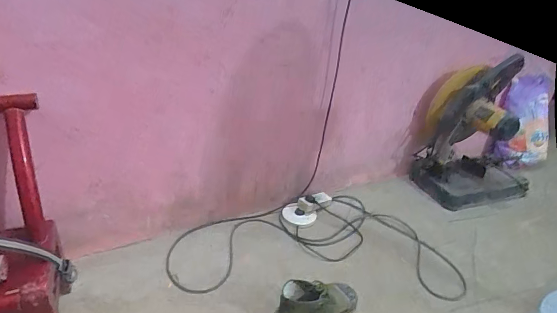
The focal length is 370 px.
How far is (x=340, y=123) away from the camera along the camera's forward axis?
161.2cm

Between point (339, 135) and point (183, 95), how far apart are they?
0.798 m

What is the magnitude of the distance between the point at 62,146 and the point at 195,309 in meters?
0.552

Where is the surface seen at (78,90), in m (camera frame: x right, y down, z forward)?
(-0.476, -0.158, 0.877)

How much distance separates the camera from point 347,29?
142.7 cm

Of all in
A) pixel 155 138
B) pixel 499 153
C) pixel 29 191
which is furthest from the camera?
pixel 499 153

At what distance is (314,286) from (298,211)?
44.5 centimetres

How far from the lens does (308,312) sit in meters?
0.920

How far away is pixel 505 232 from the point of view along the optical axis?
53.91 inches

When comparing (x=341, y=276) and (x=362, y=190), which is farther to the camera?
(x=362, y=190)

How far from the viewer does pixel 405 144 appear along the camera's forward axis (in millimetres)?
1670

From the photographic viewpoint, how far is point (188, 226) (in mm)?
1252

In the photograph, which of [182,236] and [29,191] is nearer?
[29,191]

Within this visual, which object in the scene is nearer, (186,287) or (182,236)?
(186,287)

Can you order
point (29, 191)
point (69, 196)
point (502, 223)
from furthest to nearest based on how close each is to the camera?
point (502, 223), point (69, 196), point (29, 191)

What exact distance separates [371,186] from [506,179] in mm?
647

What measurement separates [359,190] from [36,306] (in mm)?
1243

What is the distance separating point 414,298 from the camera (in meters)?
1.084

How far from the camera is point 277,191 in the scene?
4.405 ft

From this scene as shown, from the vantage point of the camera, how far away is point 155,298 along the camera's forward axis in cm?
102.5

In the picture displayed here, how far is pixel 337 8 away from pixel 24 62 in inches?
40.58

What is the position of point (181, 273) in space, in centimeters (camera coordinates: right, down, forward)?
(-29.2, 35.0, 110.7)

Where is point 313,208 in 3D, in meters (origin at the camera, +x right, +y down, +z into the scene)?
(0.131, 0.195, 1.392)
